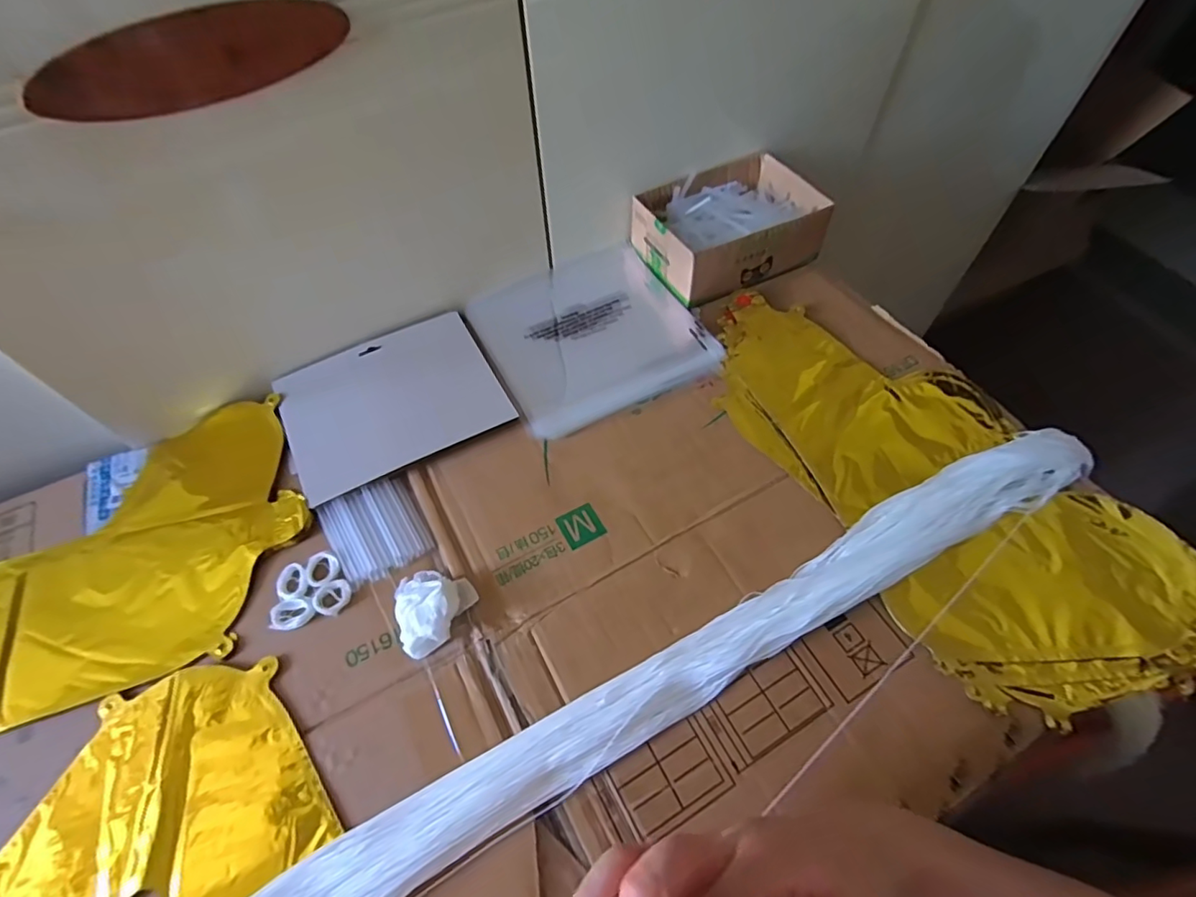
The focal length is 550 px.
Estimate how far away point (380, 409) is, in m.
0.531
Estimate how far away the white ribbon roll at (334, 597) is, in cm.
43.2
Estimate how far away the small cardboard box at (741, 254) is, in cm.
62.5
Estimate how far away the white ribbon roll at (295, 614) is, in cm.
42.5
